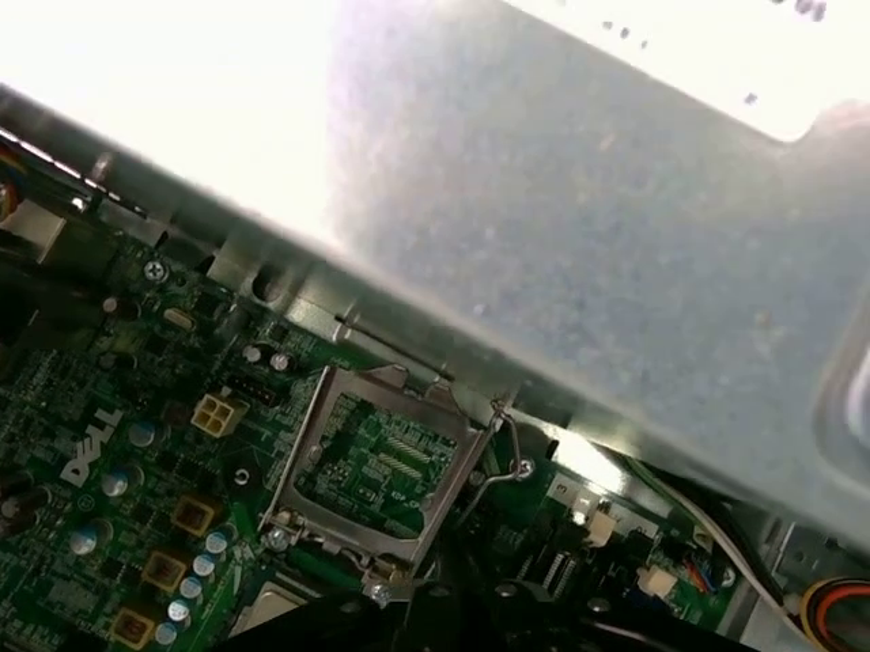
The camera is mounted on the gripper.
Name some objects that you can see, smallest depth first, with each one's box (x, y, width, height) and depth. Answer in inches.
- silver cylindrical capacitor: [167, 599, 23, 33]; 6.2 in
- silver cylindrical capacitor: [179, 576, 25, 27]; 6.2 in
- silver cylindrical capacitor: [192, 553, 24, 27]; 6.2 in
- silver cylindrical capacitor: [101, 465, 43, 32]; 6.2 in
- silver cylindrical capacitor: [128, 421, 38, 27]; 6.3 in
- silver cylindrical capacitor: [205, 524, 32, 33]; 6.3 in
- silver cylindrical capacitor: [0, 470, 34, 30]; 6.3 in
- silver cylindrical capacitor: [68, 519, 45, 37]; 6.3 in
- silver cylindrical capacitor: [0, 486, 52, 34]; 6.4 in
- silver cylindrical capacitor: [102, 296, 39, 25]; 6.5 in
- silver screw: [265, 528, 25, 25]; 6.6 in
- green computer motherboard: [0, 235, 733, 417]; 6.6 in
- silver screw: [143, 259, 26, 24]; 6.8 in
- silver screw: [518, 459, 18, 22]; 6.8 in

